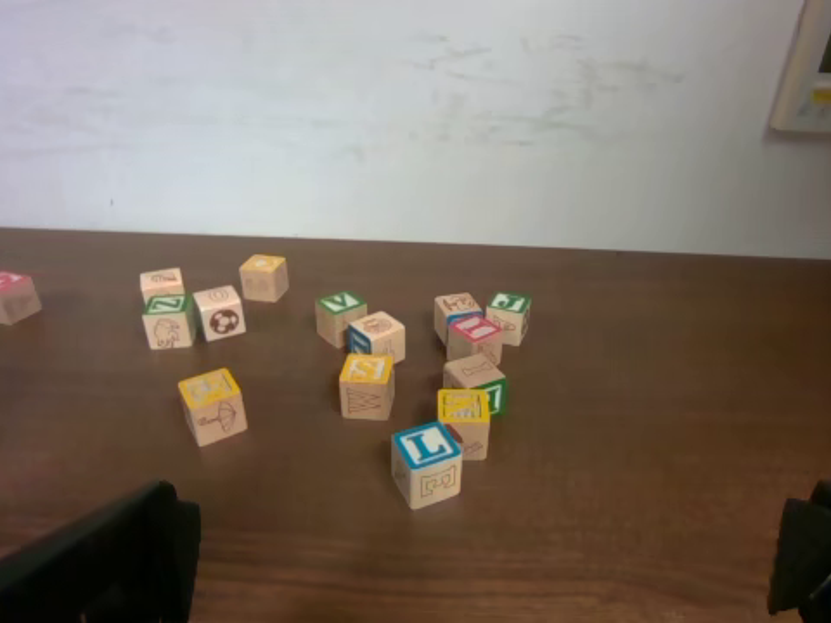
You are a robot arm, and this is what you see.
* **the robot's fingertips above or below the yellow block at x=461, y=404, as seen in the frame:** below
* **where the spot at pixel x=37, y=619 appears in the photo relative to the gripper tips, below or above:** below
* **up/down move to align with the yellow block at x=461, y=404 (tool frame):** down 12.1 centimetres
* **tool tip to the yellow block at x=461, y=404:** 24.4 centimetres
